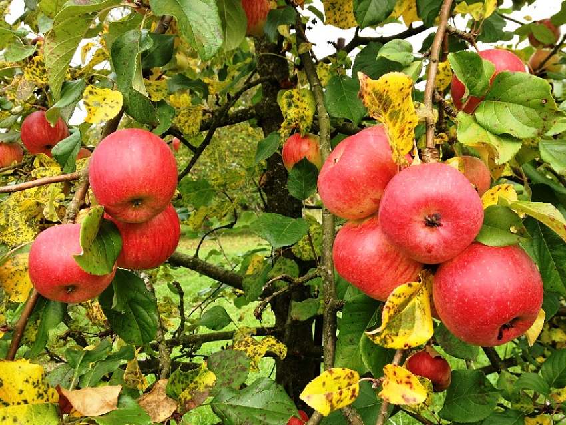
[request] Give me the width of the red apple at (489,294), please. (in meters) Leave out the unit.
[reply] 0.076
[request] Estimate the distance from the camera to the red apple at (489,294). (in meters) Leave out the unit.
[reply] 0.529
[request] How much distance lies between the brown leaf at (93,400) and the yellowing leaf at (391,109), point to point? (in meters) Leave out the unit.
[reply] 0.312
